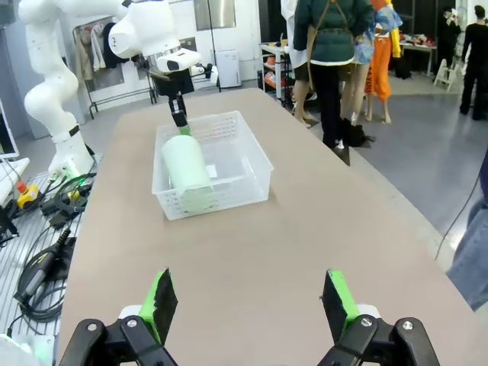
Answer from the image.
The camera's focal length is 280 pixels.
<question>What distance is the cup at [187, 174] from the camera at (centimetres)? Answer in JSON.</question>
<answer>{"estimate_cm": 49.6}</answer>
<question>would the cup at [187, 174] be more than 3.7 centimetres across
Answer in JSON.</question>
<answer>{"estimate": true}</answer>
